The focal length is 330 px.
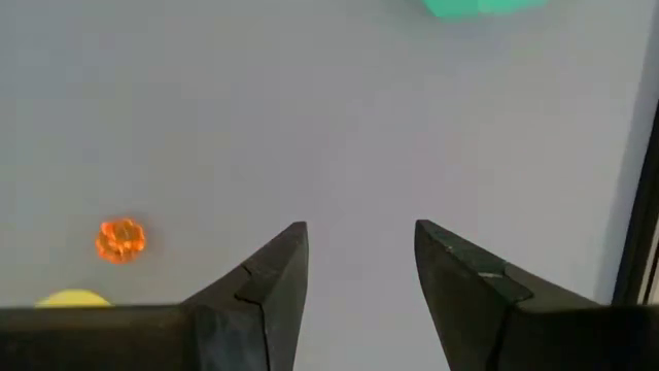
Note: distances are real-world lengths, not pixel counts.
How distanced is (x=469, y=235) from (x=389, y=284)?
7.0 cm

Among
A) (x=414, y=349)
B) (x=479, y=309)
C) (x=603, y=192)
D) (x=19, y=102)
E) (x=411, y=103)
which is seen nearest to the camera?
(x=479, y=309)

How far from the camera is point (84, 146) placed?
17.0cm

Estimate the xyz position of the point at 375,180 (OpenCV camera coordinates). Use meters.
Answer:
(0.030, -0.002, 0.217)

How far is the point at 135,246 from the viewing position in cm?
18.2

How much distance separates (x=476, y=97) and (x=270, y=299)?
0.698 ft

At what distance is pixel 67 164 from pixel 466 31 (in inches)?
9.65

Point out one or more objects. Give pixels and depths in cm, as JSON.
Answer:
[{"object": "orange pumpkin", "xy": [122, 239], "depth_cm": 17.9}]

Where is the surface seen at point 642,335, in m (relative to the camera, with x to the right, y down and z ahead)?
(0.034, 0.016, 0.036)

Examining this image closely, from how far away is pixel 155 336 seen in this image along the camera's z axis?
0.114 ft

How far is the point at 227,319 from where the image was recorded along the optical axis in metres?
0.046

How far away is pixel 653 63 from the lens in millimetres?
261

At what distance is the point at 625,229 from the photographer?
28.9cm

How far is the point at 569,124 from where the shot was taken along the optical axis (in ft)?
0.824

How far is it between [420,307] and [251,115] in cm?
18.0

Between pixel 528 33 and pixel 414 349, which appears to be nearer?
pixel 528 33

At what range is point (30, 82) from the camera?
159 millimetres

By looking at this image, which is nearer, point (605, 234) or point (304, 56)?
point (304, 56)
